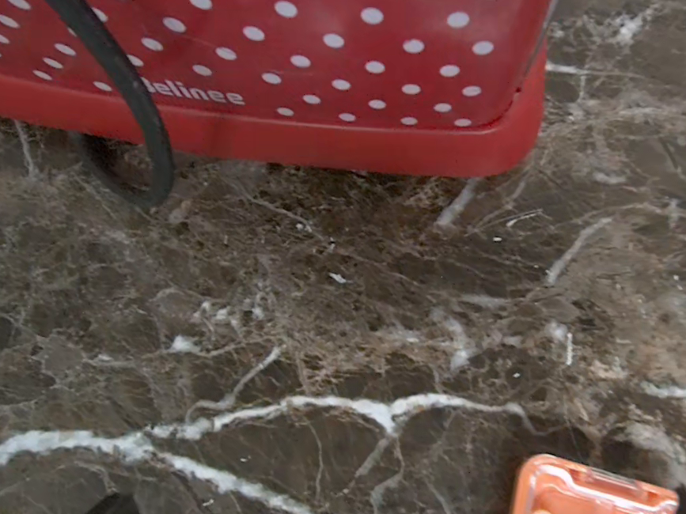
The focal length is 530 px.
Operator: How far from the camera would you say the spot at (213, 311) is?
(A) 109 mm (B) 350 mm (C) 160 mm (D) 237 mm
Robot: (D)
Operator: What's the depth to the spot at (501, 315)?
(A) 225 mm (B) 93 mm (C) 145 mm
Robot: (A)
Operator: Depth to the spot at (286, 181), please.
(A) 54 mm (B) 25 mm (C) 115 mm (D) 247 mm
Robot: (D)
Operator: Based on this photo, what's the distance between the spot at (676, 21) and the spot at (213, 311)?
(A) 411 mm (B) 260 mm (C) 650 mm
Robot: (B)
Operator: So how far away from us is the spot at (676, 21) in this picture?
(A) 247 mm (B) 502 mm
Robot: (A)
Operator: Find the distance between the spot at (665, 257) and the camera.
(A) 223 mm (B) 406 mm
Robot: (A)
